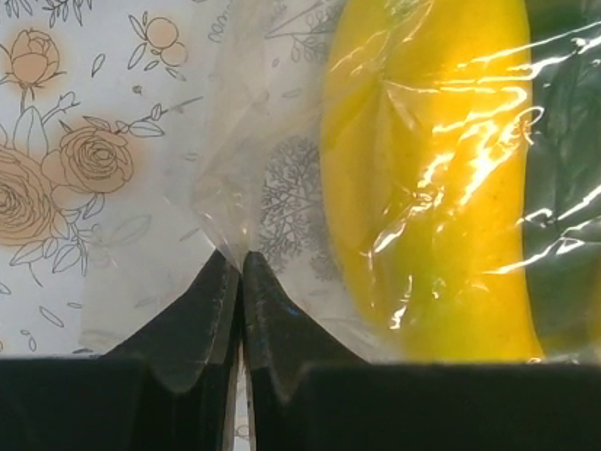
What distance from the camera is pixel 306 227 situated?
21.0 cm

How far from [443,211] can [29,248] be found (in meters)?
0.158

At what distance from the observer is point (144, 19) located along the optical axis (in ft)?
0.564

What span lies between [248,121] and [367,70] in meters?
0.050

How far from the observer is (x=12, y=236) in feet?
0.701

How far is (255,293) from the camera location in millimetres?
109

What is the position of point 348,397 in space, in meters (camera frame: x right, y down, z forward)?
(0.003, 0.009, 0.032)

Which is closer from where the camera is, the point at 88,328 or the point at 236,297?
the point at 236,297

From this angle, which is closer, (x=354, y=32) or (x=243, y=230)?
(x=354, y=32)

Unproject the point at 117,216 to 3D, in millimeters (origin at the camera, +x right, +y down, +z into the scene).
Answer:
(-69, -3, 209)

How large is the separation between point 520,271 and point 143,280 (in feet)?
0.452

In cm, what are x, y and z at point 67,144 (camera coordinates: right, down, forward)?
(-8.2, -2.8, 19.3)

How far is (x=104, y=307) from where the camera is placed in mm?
231

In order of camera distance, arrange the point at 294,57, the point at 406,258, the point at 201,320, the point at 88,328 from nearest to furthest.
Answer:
the point at 201,320 < the point at 406,258 < the point at 294,57 < the point at 88,328

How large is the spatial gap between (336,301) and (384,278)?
65mm

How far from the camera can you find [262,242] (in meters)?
0.214

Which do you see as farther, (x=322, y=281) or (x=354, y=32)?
(x=322, y=281)

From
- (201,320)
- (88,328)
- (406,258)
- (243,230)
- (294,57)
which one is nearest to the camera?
(201,320)

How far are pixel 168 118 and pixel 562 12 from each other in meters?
0.121

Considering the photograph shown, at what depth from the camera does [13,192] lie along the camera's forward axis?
203 mm

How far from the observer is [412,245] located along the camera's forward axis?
15.3 cm

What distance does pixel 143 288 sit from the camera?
226mm
